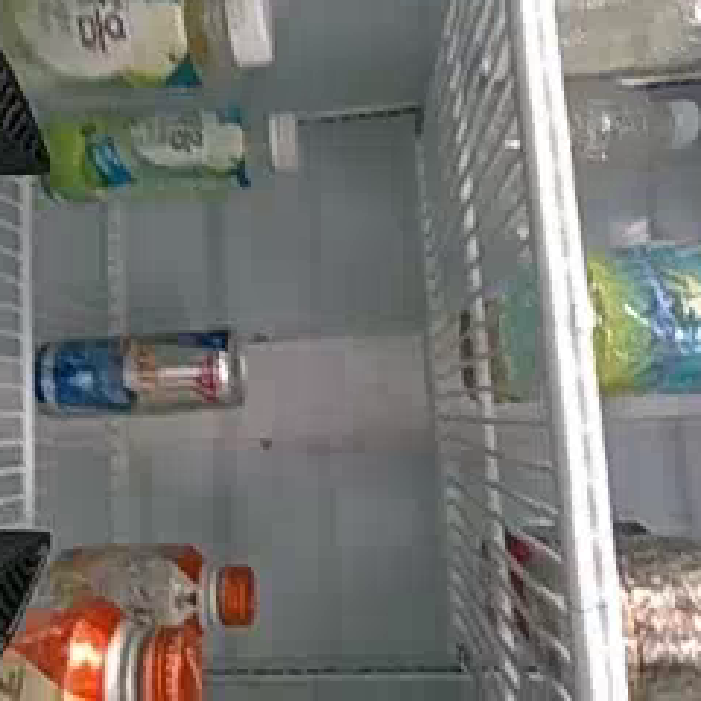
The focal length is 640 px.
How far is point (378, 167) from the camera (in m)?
0.562
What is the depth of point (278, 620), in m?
0.543
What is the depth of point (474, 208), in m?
0.362
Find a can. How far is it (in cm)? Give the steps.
Position in the image: (165, 372)
Opposite edges: (35, 381), (242, 367)
Size in the image = sqrt((242 - 35)**2 + (381 - 367)**2) = 207 px
Physical size ~ 13.5 cm
Distance = focal length * physical size / size in the image = 640 * 13.5 / 207 = 41.7 cm
